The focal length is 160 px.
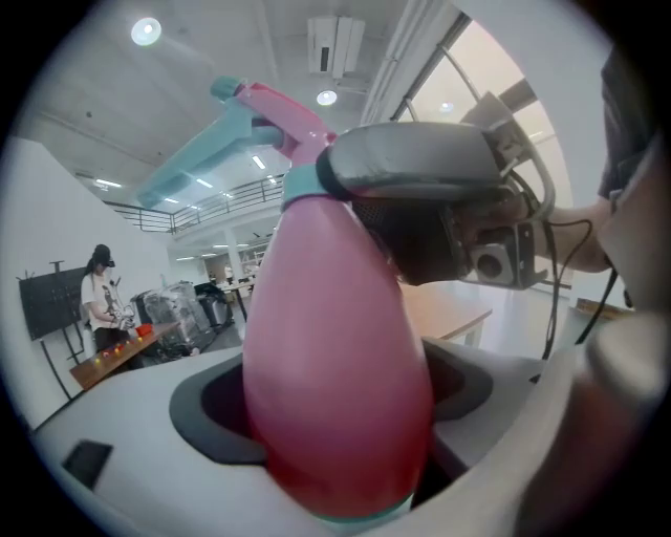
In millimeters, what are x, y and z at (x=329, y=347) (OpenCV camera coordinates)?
(-2, 24, 44)

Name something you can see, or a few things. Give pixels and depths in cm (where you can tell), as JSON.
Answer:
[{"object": "trigger", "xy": [200, 157]}, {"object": "spray bottle", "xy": [336, 358], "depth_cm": 4.3}]

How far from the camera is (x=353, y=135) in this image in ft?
0.15

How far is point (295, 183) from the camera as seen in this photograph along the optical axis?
6.7 centimetres

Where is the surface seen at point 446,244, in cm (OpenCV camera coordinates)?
(5.7, -1.1, 7.3)

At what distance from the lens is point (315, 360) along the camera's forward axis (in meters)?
0.04

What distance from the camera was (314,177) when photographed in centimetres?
6.5

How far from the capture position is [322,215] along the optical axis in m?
0.06

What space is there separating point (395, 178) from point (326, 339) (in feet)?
0.18

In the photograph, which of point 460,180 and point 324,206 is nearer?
point 460,180

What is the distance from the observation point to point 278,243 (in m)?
0.06

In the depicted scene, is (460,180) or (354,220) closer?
(460,180)

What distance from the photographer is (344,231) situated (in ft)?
0.20

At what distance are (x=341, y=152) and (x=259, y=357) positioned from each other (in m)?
0.08

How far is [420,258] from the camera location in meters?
0.09

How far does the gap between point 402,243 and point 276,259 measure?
7.1cm

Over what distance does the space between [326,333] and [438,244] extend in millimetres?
73
